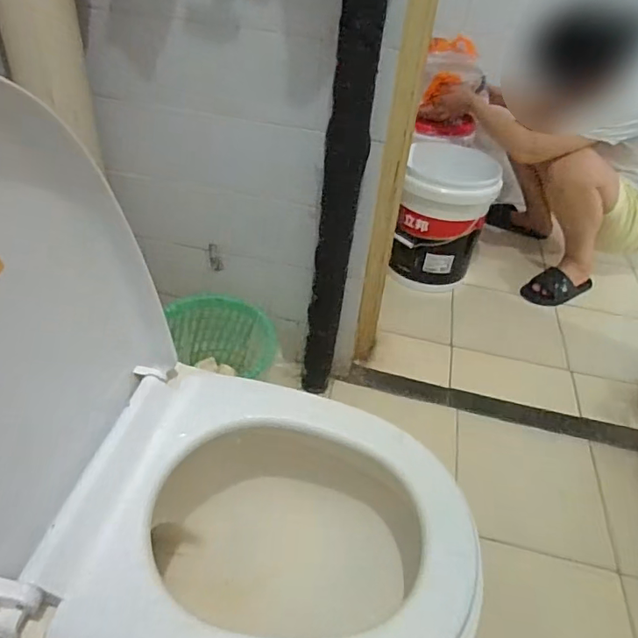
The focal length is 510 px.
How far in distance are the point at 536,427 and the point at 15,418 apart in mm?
1102

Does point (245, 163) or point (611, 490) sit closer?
point (245, 163)

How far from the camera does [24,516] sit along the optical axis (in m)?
0.497

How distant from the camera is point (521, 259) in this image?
1.644m

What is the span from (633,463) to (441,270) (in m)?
0.663

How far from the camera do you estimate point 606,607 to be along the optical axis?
0.922 metres

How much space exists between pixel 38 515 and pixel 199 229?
0.687 meters

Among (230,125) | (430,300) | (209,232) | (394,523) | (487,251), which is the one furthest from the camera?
(487,251)

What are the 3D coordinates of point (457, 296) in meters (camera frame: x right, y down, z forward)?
(0.417, -0.072, 1.511)

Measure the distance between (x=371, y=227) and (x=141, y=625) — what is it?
0.739 metres

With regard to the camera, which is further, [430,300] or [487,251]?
[487,251]

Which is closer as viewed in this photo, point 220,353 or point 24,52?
point 24,52

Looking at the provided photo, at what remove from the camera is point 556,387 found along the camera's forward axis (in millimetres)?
1286

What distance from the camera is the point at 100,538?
506 mm

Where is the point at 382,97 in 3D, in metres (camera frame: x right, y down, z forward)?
(0.104, -0.359, 0.796)

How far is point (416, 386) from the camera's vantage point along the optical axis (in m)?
1.242

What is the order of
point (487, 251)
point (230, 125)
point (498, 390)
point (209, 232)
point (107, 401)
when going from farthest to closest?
point (487, 251) → point (498, 390) → point (209, 232) → point (230, 125) → point (107, 401)

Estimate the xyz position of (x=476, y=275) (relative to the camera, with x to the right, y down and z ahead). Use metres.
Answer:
(0.532, -0.151, 1.696)

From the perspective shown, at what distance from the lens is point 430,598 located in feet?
1.646

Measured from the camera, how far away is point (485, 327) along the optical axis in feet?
4.650

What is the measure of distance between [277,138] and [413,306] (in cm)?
70.5

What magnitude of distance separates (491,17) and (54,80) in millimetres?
1463

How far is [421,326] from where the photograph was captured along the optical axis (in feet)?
4.561
